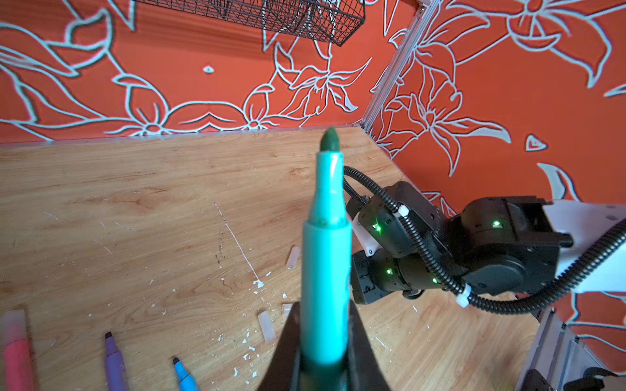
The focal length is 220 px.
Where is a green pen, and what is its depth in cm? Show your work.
Location: (320, 356)
Opposite edges: (302, 258), (350, 259)
Size in pixels = √((350 − 302)² + (259 − 258)²) = 48 px
Physical size ≈ 1.4 cm
Distance from the camera = focal length × physical size ÷ size in pixels = 220 × 1.4 ÷ 48 = 6.4 cm
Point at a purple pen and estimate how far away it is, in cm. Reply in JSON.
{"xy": [114, 361], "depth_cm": 24.5}
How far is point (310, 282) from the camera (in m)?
0.064
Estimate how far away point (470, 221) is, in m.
0.226
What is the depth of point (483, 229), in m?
0.207
